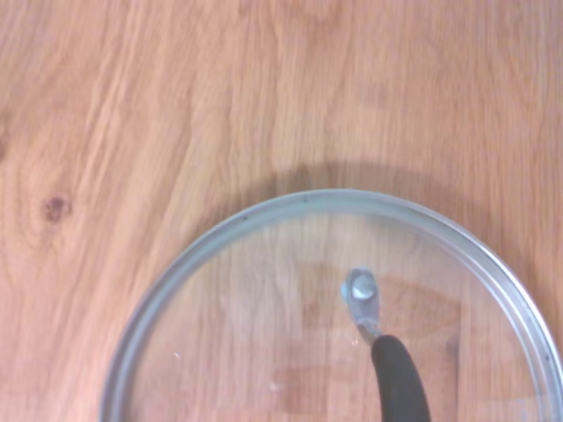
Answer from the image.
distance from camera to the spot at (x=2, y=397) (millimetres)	183
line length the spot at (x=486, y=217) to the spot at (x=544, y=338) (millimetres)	53
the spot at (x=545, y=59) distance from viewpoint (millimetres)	245
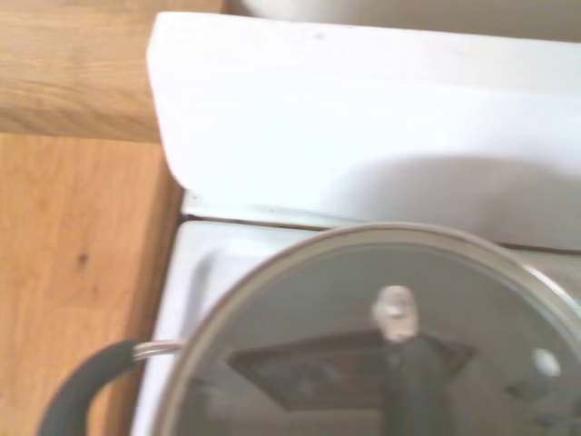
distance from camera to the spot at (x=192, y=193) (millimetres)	328
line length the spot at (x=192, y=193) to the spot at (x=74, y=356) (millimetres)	110
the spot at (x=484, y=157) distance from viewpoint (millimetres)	266
